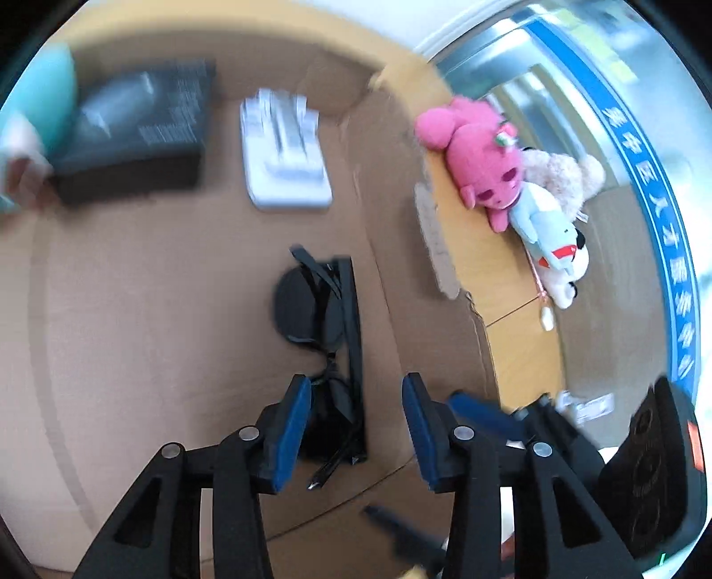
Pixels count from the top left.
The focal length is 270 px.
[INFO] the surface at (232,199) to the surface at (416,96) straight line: 45.7 cm
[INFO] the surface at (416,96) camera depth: 40.1 cm
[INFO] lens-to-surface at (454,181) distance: 37.2 cm
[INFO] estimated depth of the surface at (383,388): 20.7 cm
